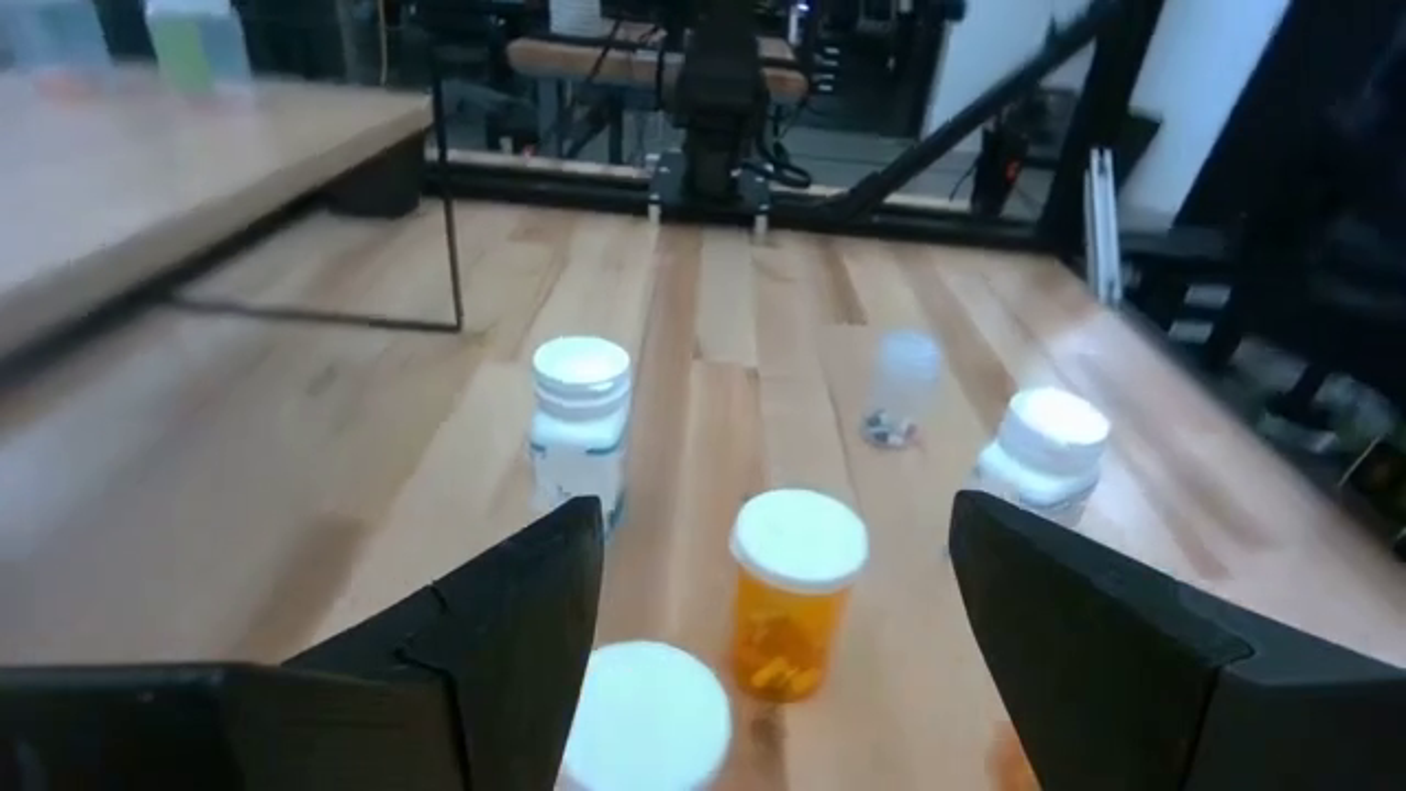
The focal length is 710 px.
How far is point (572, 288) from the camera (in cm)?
54.9
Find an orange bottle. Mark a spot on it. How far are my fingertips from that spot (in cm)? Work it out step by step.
Where the fingertips would meet: at (776, 527), depth ≈ 11.0 cm
Orange bottle: at (791, 589), depth ≈ 22.2 cm
Forward = object depth - fingertip depth = 22.2 - 11.0 = 11.2 cm
Right of the fingertips ≈ 1.5 cm
Down from the fingertips ≈ 3.9 cm
Distance = √(forward² + right² + down²) = √(11.2² + 1.5² + 3.9²) = 12.0 cm
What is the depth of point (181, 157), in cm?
26.3
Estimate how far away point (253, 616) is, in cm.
26.6
